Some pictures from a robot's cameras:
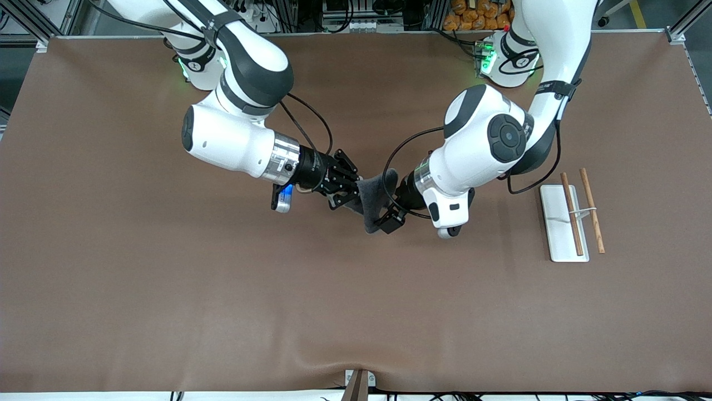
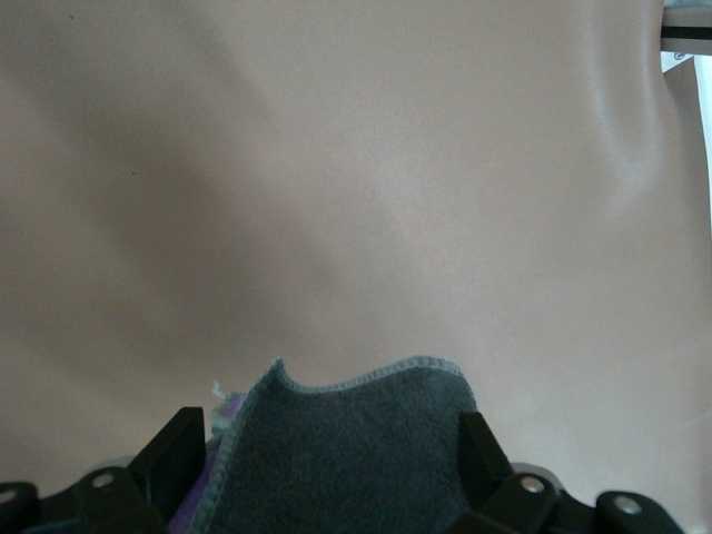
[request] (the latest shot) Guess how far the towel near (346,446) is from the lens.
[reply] 16.0cm.
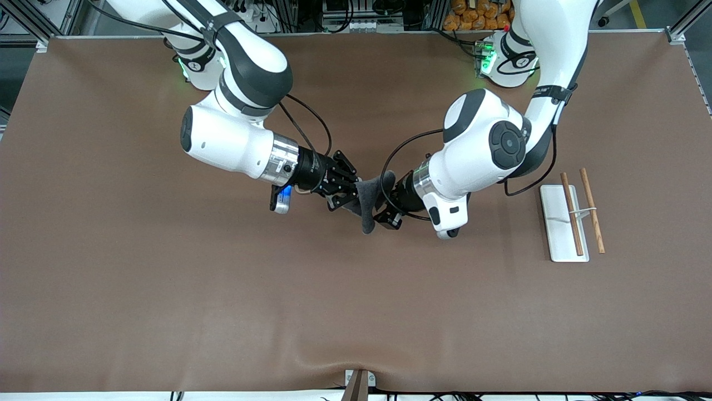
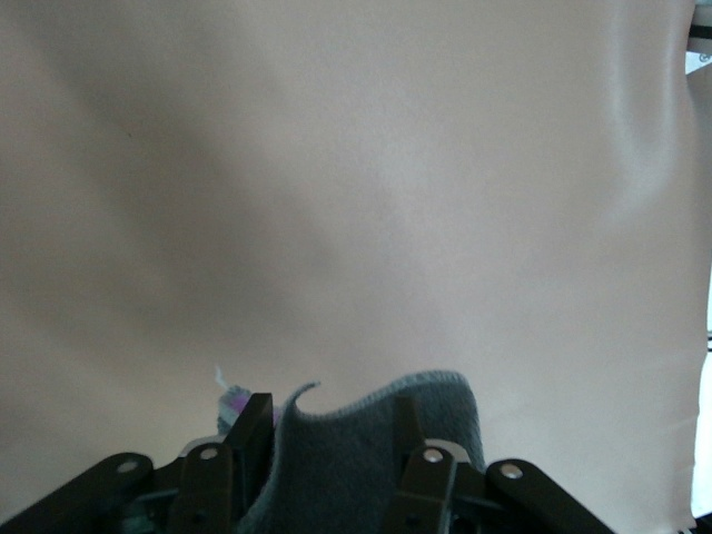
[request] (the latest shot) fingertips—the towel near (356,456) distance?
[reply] 1.7cm.
